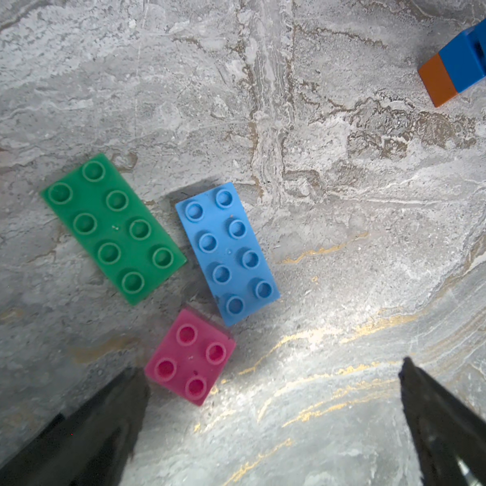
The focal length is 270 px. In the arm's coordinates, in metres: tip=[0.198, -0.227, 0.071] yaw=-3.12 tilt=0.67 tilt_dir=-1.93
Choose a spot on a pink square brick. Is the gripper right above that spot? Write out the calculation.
Pink square brick: pixel (187, 363)
Spot straight below the gripper: (244, 341)
Gap right in the image ≈ -0.030 m
Gap up in the image ≈ -0.003 m
Image right, in the arm's axes = (cos(yaw), sin(yaw)) = (cos(-3.12), sin(-3.12)) = (-1.000, -0.022)
Image up, in the arm's axes = (-sin(yaw), cos(yaw)) = (0.022, -1.000)
Move = gap right * image right + gap up * image up = -0.030 * (-1.000, -0.022) + (-0.003) * (0.022, -1.000) = (0.030, 0.004) m
New position = tip + move = (0.198, -0.227) + (0.030, 0.004) = (0.228, -0.223) m
Length of the move = sqrt(0.030^2 + 0.004^2) = 0.030 m
Lined up (within 0.02 m)? 0.030 >= 0.02, so no
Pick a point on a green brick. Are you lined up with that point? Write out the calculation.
Green brick: pixel (92, 199)
Spot straight below the gripper: (244, 341)
Gap right in the image ≈ -0.074 m
Gap up in the image ≈ 0.068 m
Image right, in the arm's axes = (cos(yaw), sin(yaw)) = (cos(-3.12), sin(-3.12)) = (-1.000, -0.022)
Image up, in the arm's axes = (-sin(yaw), cos(yaw)) = (0.022, -1.000)
Move = gap right * image right + gap up * image up = -0.074 * (-1.000, -0.022) + 0.068 * (0.022, -1.000) = (0.075, -0.066) m
New position = tip + move = (0.198, -0.227) + (0.075, -0.066) = (0.273, -0.293) m
Length of the move = sqrt(0.075^2 + (-0.066)^2) = 0.100 m
Lined up (within 0.02 m)? 0.100 >= 0.02, so no
